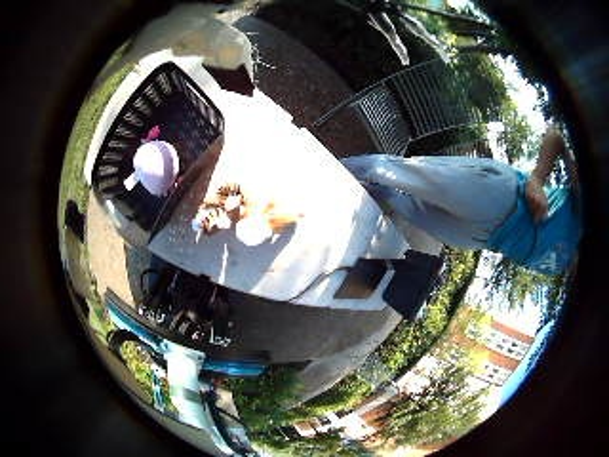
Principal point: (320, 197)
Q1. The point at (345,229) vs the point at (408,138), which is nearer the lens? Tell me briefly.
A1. The point at (345,229) is closer to the camera.

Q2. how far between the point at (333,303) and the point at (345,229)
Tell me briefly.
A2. 42.6 cm or so.

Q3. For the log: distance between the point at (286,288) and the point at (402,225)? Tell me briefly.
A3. I get 174.8 cm.

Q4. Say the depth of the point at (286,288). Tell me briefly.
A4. I'd estimate 52.1 cm.

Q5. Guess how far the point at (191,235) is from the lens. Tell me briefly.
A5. It's roughly 32.6 cm from the lens.

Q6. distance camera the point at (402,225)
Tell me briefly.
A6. 174.1 cm.

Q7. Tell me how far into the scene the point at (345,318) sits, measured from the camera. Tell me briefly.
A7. The camera is 160.2 cm from the point at (345,318).

